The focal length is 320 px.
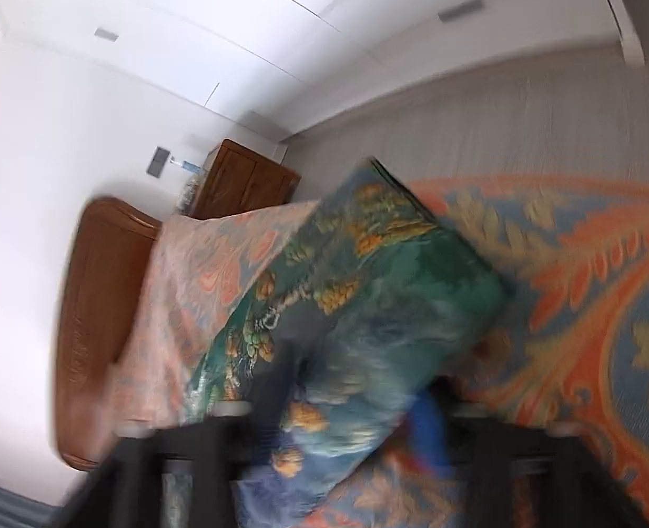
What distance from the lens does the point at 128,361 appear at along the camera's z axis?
51.49 inches

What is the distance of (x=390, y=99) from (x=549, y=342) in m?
1.299

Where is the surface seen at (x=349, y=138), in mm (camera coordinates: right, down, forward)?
(105, -554, 1353)

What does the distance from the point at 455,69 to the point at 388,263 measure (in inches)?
41.33

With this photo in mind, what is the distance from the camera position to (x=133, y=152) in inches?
62.01

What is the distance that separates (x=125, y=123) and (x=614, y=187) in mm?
2096

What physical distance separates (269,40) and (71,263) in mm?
1506

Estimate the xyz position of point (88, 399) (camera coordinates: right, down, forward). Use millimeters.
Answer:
(-1435, 807, 1426)

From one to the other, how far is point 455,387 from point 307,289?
0.222 ft

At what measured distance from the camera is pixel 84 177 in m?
1.435

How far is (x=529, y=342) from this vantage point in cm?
7.9

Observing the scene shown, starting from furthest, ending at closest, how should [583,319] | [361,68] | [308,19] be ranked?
[361,68] > [308,19] > [583,319]

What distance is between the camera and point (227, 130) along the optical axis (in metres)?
1.855

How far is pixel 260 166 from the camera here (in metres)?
1.583

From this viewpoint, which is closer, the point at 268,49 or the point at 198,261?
the point at 198,261

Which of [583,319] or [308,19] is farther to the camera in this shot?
[308,19]

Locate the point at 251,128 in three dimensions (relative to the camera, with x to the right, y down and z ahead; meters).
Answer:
(-0.469, -0.846, 1.869)

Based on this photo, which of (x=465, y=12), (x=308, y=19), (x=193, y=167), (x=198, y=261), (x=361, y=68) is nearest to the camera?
(x=198, y=261)

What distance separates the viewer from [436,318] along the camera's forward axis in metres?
0.082

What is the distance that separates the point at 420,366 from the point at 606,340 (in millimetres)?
55

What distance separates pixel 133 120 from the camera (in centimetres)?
154.2

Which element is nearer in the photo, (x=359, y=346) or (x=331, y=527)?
(x=359, y=346)

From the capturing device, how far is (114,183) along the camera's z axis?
60.59 inches
